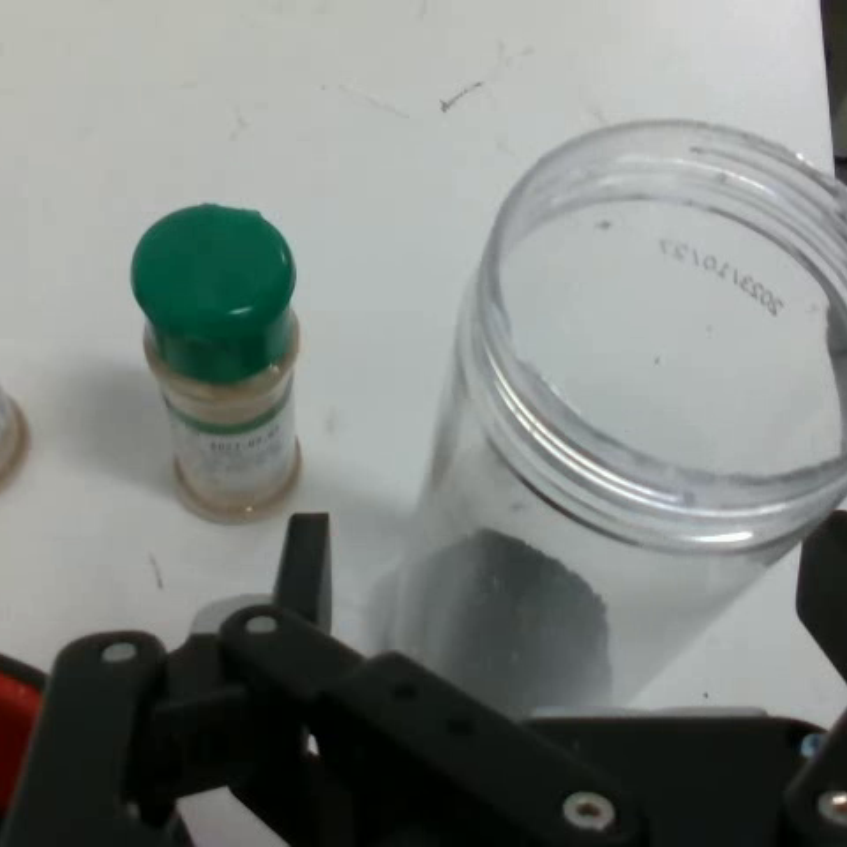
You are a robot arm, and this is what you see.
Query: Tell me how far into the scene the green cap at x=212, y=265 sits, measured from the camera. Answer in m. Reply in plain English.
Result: The camera depth at the green cap at x=212, y=265 is 0.235 metres.
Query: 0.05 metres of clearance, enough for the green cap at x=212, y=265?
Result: yes
